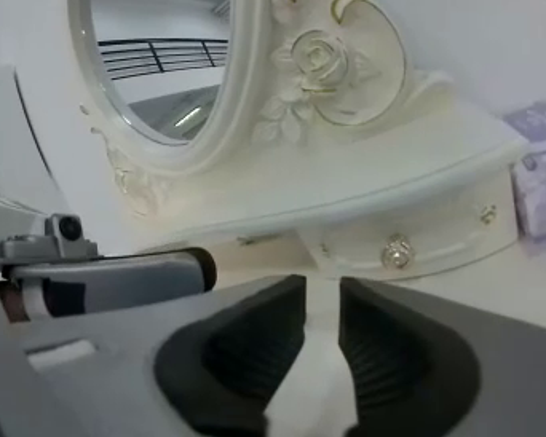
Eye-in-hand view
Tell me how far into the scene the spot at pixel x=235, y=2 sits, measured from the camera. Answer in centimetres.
20.4 cm.
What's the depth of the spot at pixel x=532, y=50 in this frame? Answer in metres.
It's roughly 0.119 m from the lens.
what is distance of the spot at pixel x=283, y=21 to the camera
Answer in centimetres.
20.5 cm from the camera.
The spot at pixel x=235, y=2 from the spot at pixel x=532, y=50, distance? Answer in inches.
It comes to 13.5 in.
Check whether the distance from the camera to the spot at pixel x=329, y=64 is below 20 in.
Yes
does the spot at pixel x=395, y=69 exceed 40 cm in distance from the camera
No
